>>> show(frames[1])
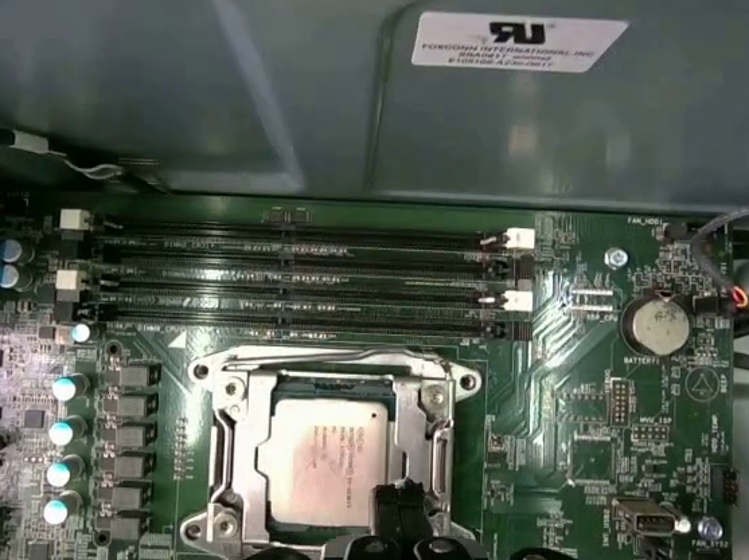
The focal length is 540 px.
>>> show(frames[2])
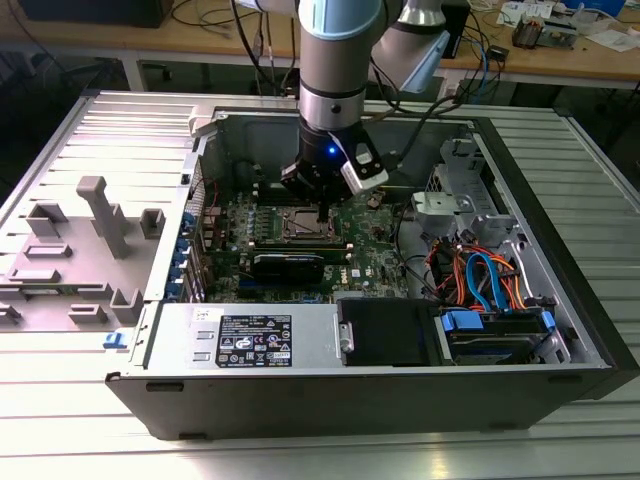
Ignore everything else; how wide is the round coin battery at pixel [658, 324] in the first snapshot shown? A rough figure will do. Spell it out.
Two centimetres.
